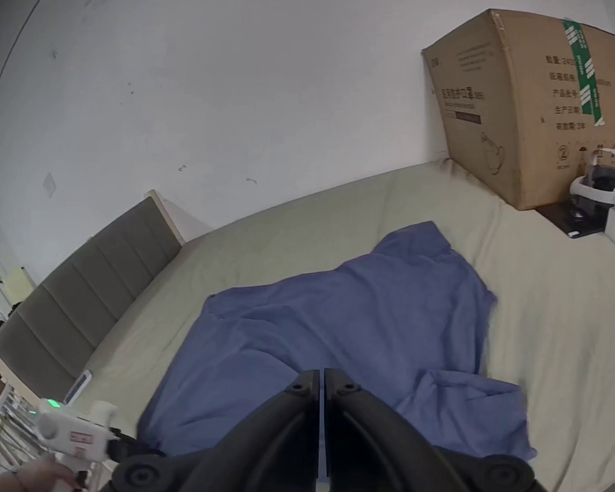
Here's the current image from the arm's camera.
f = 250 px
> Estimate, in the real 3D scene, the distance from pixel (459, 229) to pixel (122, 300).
About 1.290 meters
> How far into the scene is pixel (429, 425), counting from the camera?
About 0.214 meters
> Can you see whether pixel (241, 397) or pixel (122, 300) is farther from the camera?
Pixel (122, 300)
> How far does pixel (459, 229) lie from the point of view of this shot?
About 0.524 meters
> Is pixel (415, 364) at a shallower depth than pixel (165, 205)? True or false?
True
